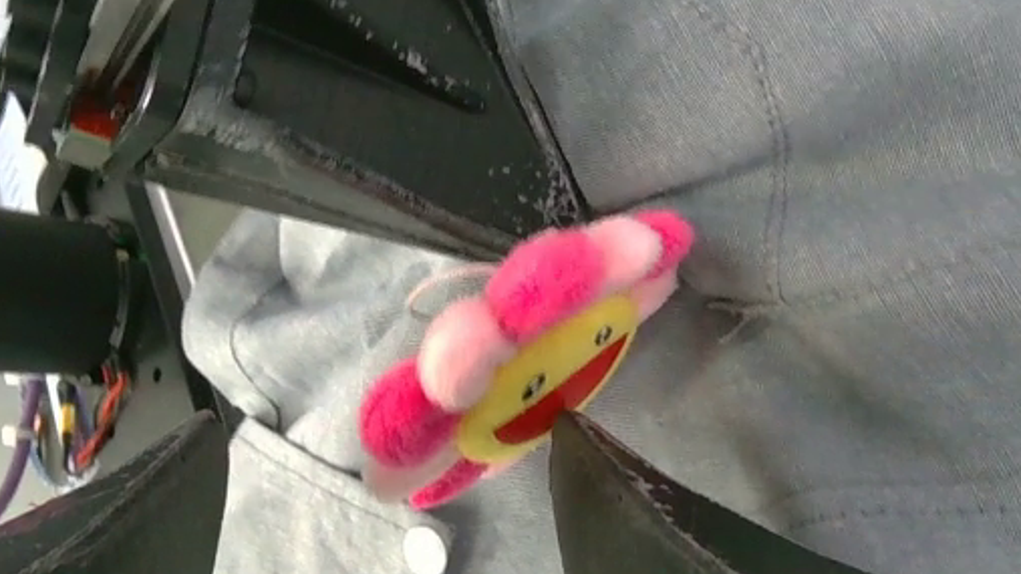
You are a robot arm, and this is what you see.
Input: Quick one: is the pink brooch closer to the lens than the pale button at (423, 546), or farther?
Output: closer
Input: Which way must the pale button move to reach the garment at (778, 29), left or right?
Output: right
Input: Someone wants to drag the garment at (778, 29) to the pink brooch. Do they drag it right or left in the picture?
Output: left
